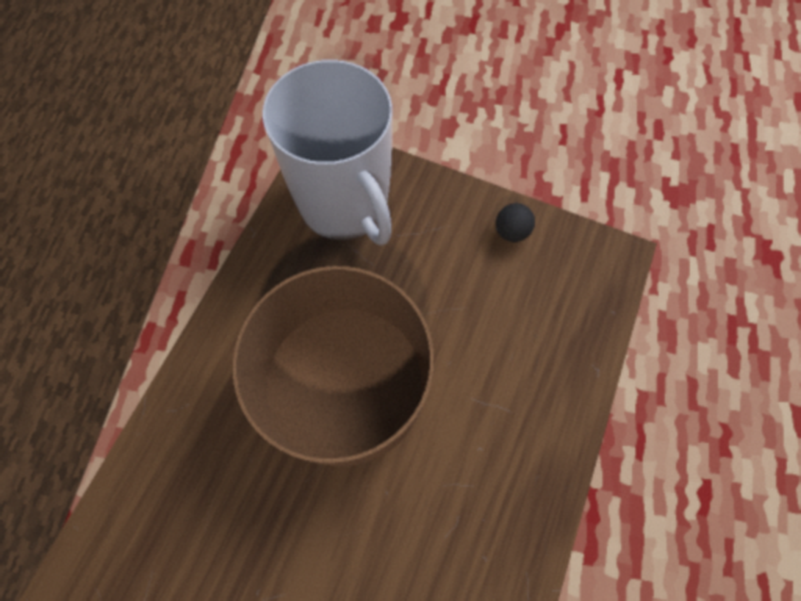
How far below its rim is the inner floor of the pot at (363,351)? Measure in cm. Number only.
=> 8
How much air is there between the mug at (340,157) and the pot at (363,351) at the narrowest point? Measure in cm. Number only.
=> 4
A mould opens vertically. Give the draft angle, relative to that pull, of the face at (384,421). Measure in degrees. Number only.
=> 90
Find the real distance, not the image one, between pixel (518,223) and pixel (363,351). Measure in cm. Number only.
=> 17
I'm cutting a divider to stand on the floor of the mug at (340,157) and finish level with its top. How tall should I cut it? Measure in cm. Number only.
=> 12
